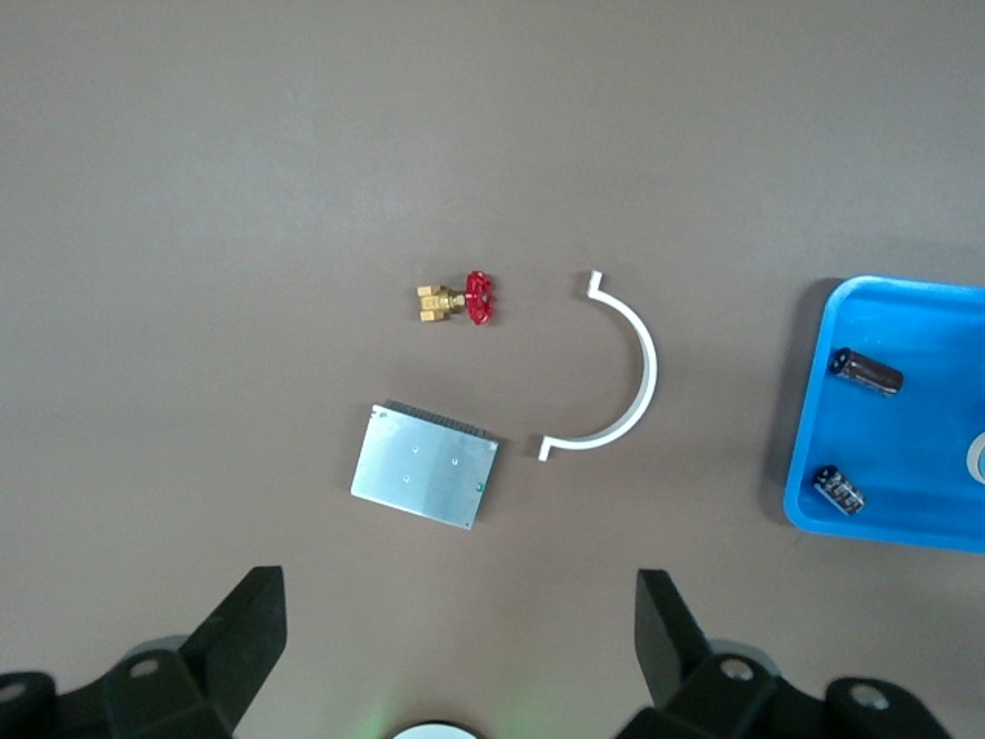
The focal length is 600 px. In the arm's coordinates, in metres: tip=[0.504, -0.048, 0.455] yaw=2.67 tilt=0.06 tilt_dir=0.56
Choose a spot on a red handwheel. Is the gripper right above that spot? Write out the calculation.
Red handwheel: at (480, 299)
Spot straight below the gripper: (501, 374)
Offset right in the picture ≈ -0.017 m
Offset up in the picture ≈ 0.079 m
Picture right, in the arm's axes = (cos(yaw), sin(yaw)) = (cos(2.67), sin(2.67)) = (-0.891, 0.454)
Picture up, in the arm's axes = (-sin(yaw), cos(yaw)) = (-0.454, -0.891)
Move = offset right × picture right + offset up × picture up = -0.017 × (-0.891, 0.454) + 0.079 × (-0.454, -0.891) = (-0.021, -0.078) m
New position = tip + move = (0.504, -0.048) + (-0.021, -0.078) = (0.483, -0.126) m
Distance to move = √((-0.021)² + (-0.078)²) = 0.081 m
Lined up (within 0.02 m)? 0.081 ≥ 0.02, so no
